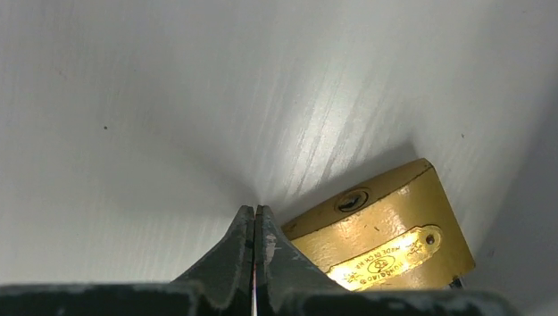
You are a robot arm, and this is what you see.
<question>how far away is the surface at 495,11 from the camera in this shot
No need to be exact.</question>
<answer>136 millimetres</answer>
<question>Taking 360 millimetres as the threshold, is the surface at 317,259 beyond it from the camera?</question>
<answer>nope</answer>
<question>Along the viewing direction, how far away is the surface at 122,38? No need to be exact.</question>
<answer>127 millimetres</answer>
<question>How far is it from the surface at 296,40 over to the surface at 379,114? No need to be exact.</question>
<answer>41 millimetres</answer>
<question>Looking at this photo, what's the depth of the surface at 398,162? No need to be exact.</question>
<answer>152 millimetres</answer>
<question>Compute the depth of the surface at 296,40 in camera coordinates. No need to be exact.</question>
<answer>133 millimetres</answer>
